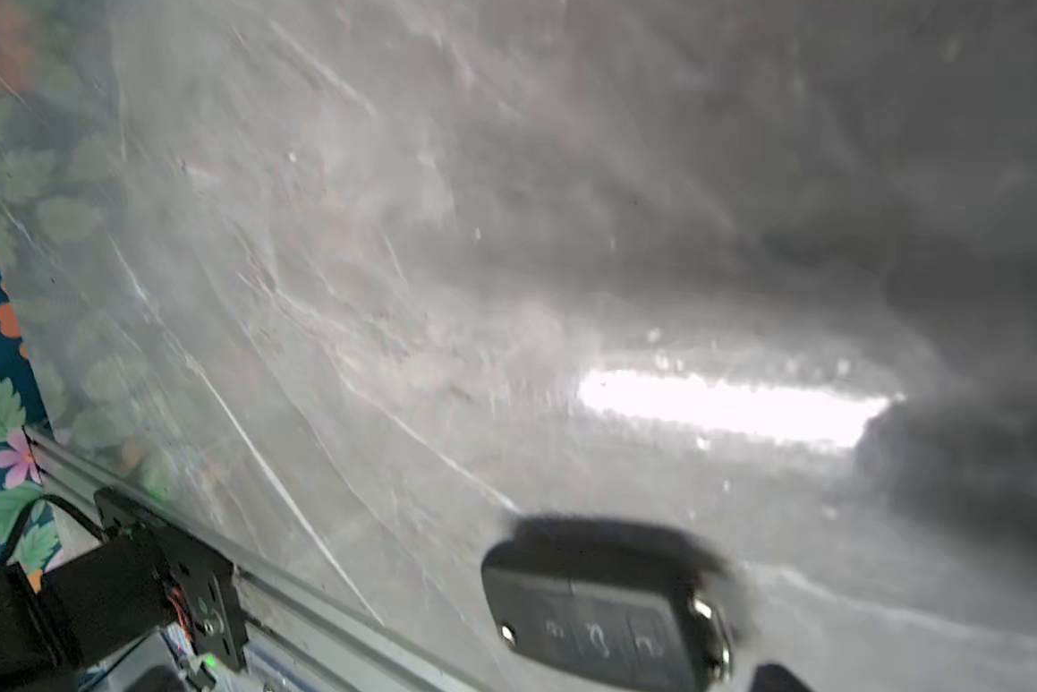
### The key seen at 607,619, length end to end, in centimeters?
6.8

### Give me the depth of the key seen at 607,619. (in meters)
0.149

